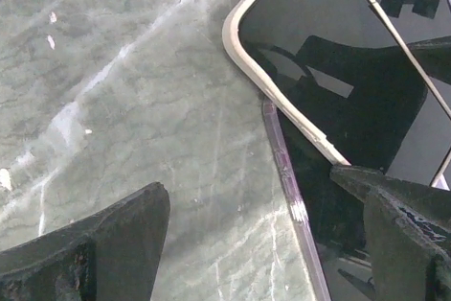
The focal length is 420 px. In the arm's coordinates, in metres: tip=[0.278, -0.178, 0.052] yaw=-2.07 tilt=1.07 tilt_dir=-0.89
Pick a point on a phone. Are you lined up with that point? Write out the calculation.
Phone: at (311, 36)
Where the gripper would land if lowered vertically: (208, 187)
Gap right in the image ≈ 0.039 m
Gap up in the image ≈ 0.071 m
Image right, in the arm's axes = (cos(yaw), sin(yaw)) = (cos(-2.07), sin(-2.07)) = (-0.479, -0.878)
Image up, in the arm's axes = (-sin(yaw), cos(yaw)) = (0.878, -0.479)
Move = gap right × image right + gap up × image up = 0.039 × (-0.479, -0.878) + 0.071 × (0.878, -0.479) = (0.044, -0.068) m
New position = tip + move = (0.278, -0.178) + (0.044, -0.068) = (0.322, -0.246) m
Length of the move = √(0.044² + (-0.068)²) = 0.081 m
Lined up (within 0.02 m)? 0.081 ≥ 0.02, so no
